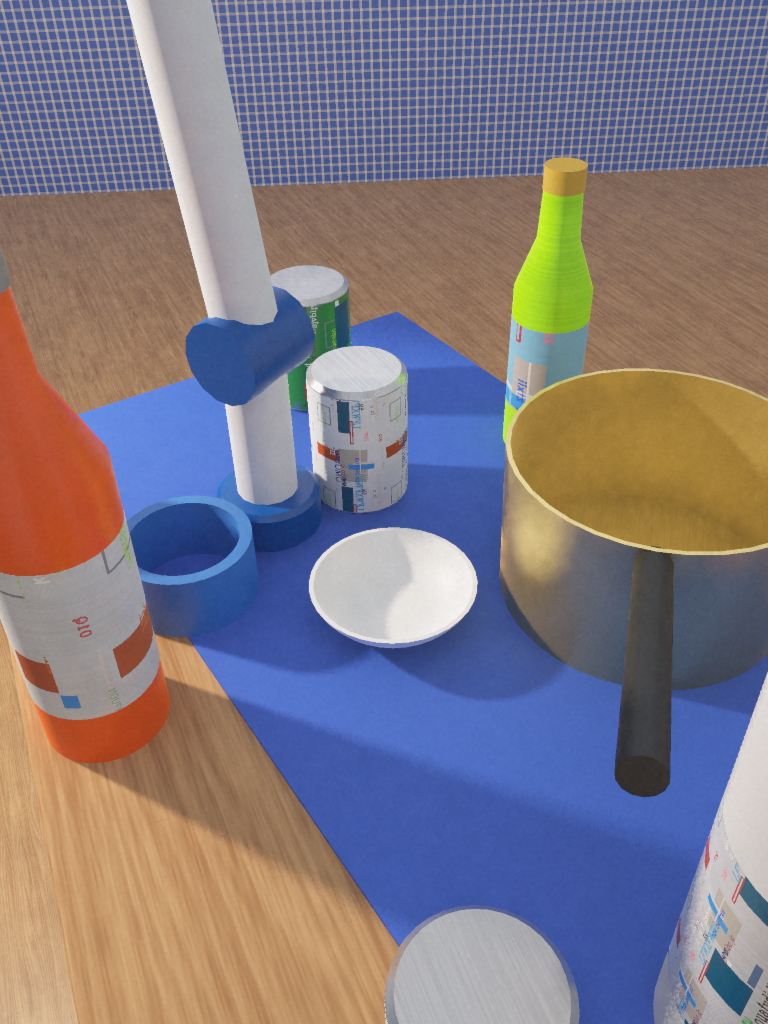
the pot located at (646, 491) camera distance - 72 cm.
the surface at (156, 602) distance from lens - 61 cm.
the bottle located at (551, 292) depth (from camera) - 69 cm.
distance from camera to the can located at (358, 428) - 67 cm.
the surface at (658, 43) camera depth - 334 cm.
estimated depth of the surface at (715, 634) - 55 cm.
